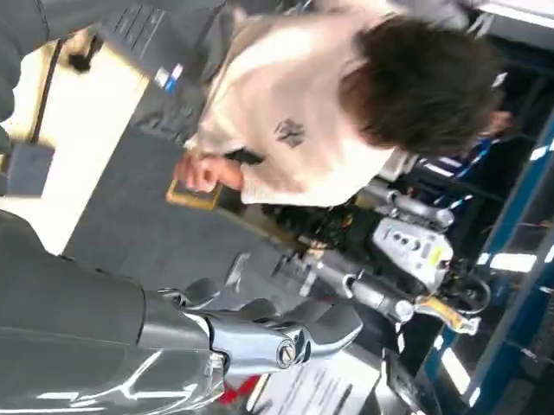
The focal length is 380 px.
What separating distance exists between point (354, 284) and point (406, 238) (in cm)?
34.3

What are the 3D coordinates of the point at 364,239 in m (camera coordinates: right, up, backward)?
(0.450, -0.168, -1.950)

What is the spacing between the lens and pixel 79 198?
0.511m

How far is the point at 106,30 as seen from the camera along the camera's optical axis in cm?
42.6

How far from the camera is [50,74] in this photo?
396 millimetres

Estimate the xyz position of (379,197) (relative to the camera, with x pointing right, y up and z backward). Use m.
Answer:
(0.570, 0.055, -2.117)

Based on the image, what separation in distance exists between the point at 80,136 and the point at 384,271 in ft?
5.606

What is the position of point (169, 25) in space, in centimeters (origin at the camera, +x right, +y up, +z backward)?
(-14.8, 25.0, -50.8)

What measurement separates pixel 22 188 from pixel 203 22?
35.2 cm

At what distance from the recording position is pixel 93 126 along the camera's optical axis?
19.17 inches

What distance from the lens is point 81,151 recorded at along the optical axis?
0.485 m

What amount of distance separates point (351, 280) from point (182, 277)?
1329mm

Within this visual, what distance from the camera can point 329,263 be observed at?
1.934m

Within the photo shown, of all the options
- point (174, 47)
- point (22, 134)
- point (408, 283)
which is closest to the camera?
point (22, 134)

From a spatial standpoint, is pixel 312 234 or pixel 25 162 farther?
pixel 312 234

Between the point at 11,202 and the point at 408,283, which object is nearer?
the point at 11,202

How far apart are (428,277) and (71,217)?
169.3cm

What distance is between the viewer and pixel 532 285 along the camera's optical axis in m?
3.418

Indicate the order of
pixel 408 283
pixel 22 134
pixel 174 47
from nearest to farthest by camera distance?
pixel 22 134, pixel 174 47, pixel 408 283

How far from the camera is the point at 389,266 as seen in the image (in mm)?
1898

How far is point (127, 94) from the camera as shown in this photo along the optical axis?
1.701ft

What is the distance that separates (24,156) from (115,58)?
0.170 meters

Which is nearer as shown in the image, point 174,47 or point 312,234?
point 174,47
